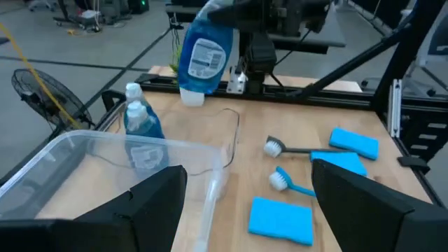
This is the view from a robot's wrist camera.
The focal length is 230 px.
(1) Measure the sideways offset of the blue bottle near (203, 52) from the jaws. (in mm) No need to be exact.
Solution: left by 44 mm
(2) Can you tell how far the blue bottle near (203, 52) is from the camera? (in mm) No need to be exact.
Solution: about 330 mm
